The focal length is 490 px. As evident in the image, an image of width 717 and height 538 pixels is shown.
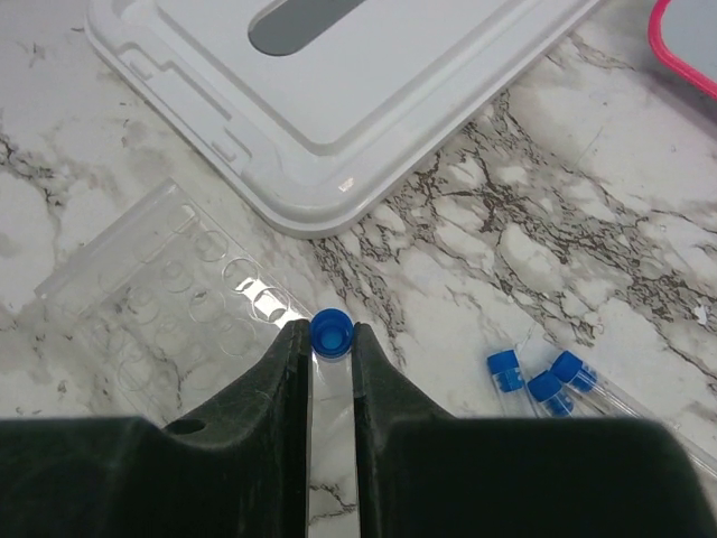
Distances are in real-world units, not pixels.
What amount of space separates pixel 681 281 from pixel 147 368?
0.26m

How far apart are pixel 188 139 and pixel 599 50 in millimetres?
244

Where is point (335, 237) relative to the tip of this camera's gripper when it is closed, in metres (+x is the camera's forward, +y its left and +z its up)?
(0.098, 0.004, 0.036)

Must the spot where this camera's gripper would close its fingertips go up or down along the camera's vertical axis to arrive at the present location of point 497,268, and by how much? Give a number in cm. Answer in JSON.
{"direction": "up", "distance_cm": 2.0}

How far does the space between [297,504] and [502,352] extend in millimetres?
143

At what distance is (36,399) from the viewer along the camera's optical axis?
0.22 metres

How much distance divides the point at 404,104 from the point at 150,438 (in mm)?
248

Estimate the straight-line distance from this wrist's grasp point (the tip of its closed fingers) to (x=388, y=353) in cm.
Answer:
8.3

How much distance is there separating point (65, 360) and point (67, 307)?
0.085ft

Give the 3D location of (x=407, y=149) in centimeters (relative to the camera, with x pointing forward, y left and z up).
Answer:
(24.7, -2.5, 6.0)

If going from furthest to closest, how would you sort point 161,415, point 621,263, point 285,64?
point 285,64 > point 621,263 > point 161,415

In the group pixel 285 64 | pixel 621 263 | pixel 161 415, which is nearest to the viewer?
pixel 161 415

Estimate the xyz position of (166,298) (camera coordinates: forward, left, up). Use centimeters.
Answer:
(23.4, 9.3, -1.4)

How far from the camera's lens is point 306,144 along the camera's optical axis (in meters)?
0.25

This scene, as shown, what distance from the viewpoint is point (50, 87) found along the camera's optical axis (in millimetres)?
277

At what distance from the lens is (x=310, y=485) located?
207 mm

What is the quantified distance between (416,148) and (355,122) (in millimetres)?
34

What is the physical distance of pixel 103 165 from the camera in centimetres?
26.0

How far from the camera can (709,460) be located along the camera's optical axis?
21.1 cm

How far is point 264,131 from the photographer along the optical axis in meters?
0.25

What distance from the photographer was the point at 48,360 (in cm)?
22.4

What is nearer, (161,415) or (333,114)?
(161,415)

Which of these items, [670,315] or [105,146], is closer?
[670,315]

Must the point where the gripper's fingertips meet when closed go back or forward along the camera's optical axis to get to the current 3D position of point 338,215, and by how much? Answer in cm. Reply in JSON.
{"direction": "forward", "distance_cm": 8.9}

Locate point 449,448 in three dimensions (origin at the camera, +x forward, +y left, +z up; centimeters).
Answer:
(3.3, -0.6, -1.2)

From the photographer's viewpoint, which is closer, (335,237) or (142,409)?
(142,409)

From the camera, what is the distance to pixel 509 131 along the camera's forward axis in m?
0.27
